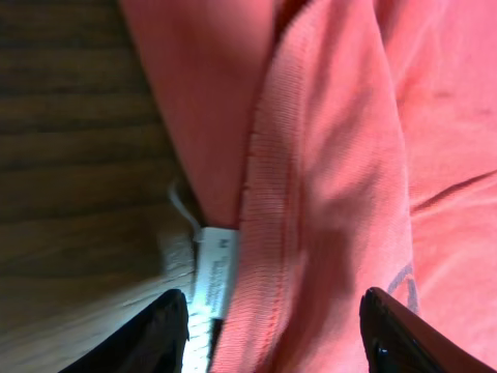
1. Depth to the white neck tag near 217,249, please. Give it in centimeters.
About 10.9 cm
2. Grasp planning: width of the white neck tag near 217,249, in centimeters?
About 1.2 cm
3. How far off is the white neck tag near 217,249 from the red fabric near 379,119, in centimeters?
About 7.3 cm
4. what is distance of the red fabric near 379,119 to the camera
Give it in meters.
About 0.122 m
